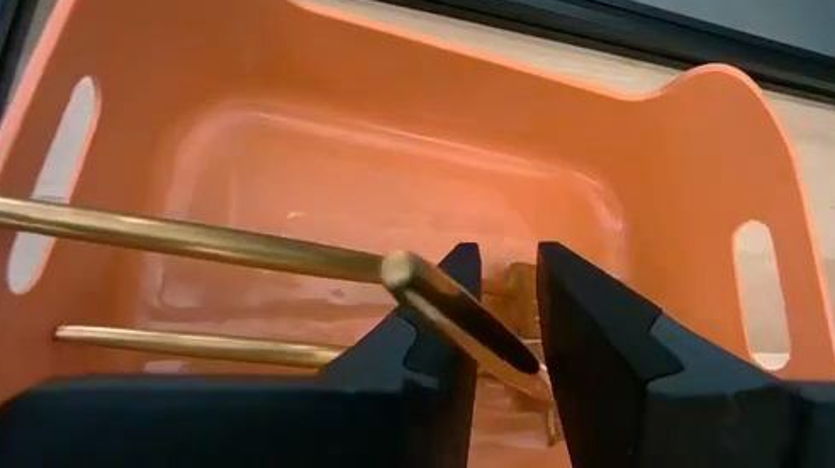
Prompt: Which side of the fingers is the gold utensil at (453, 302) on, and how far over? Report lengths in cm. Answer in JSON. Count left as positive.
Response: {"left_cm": 1.0}

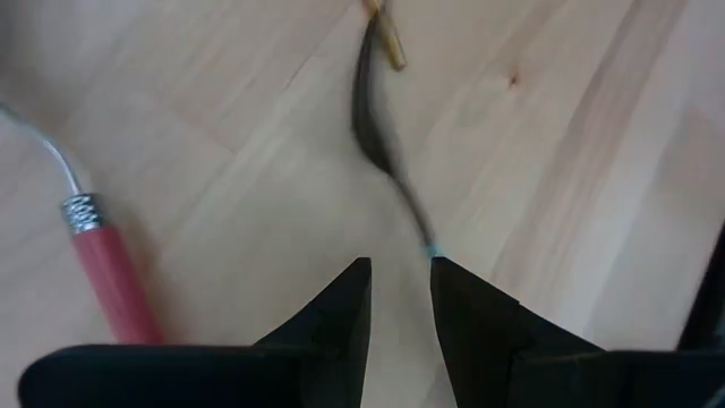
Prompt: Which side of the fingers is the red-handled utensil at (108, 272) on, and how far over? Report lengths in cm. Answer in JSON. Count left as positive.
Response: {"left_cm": 7.2}

